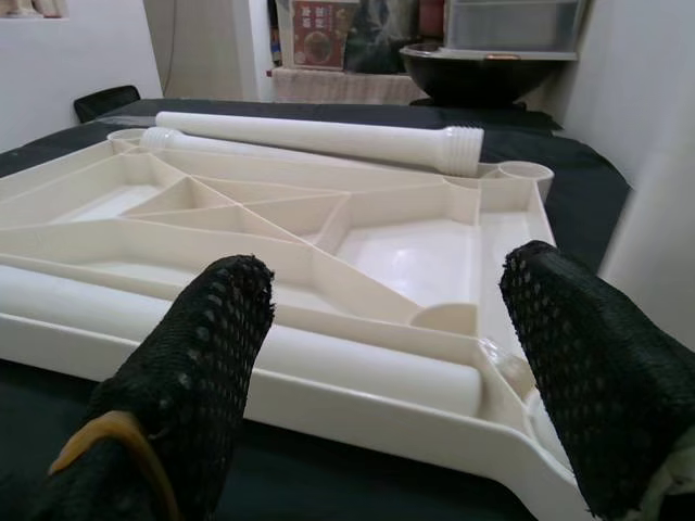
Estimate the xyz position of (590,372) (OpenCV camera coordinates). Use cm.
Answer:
(3.6, 1.7, 6.5)

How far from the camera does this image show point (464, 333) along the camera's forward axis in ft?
0.726

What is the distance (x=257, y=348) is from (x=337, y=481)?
107 millimetres

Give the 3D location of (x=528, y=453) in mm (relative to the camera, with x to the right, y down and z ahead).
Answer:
(60, 66, 148)

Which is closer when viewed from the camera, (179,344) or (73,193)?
(179,344)

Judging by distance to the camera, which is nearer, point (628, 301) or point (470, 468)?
point (628, 301)

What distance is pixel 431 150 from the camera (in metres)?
0.412

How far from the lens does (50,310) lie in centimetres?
21.8

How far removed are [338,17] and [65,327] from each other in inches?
45.62

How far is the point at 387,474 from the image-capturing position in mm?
177

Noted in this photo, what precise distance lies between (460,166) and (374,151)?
0.283ft

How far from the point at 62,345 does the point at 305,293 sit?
0.433 ft

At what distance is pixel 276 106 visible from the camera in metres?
0.811

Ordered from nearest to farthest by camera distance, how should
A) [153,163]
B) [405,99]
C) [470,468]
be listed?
1. [470,468]
2. [153,163]
3. [405,99]

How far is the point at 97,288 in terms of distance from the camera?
22.9 centimetres

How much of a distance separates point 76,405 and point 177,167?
30.6cm

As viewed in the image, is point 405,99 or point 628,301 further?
point 405,99

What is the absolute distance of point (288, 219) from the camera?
0.347 metres

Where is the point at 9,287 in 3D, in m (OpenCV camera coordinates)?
(-0.176, 0.015, 0.227)

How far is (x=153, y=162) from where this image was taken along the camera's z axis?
1.497 feet

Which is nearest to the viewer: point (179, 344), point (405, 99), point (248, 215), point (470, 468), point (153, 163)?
point (179, 344)

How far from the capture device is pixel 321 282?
278mm

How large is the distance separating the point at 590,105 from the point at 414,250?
538mm
